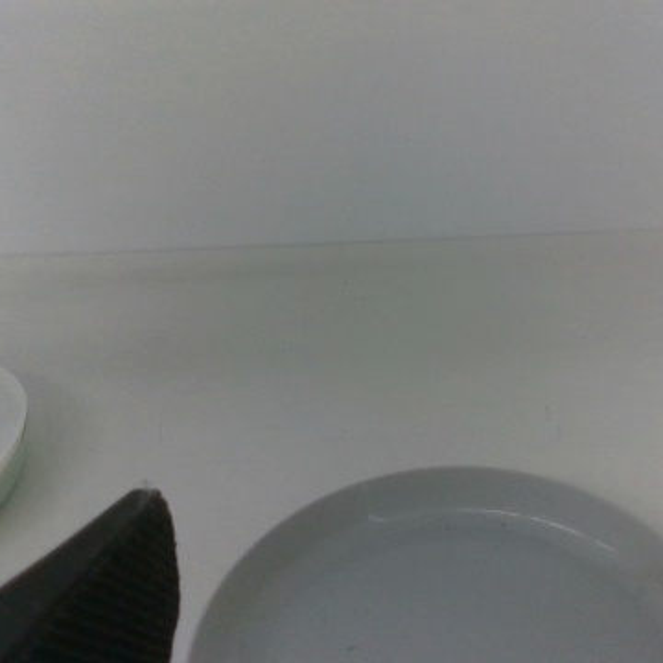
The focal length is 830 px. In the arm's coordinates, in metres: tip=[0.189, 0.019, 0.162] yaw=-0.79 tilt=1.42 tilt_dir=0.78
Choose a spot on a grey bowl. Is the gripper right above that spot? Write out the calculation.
Grey bowl: at (437, 571)
Spot straight below the gripper: below the picture
Error right in the picture ~ 0.010 m
Error up in the picture ~ 0.163 m
Picture right, in the arm's axes = (cos(yaw), sin(yaw)) = (cos(-0.79), sin(-0.79)) = (0.704, -0.710)
Picture up, in the arm's axes = (-sin(yaw), cos(yaw)) = (0.710, 0.704)
Move = error right * picture right + error up * picture up = 0.010 * (0.704, -0.710) + 0.163 * (0.710, 0.704) = (0.123, 0.108) m
Target = tip + move = (0.189, 0.019) + (0.123, 0.108) = (0.312, 0.127) m
Length of the move = sqrt(0.123**2 + 0.108**2) = 0.164 m
Lined up (within 0.02 m)? 0.164 >= 0.02, so no
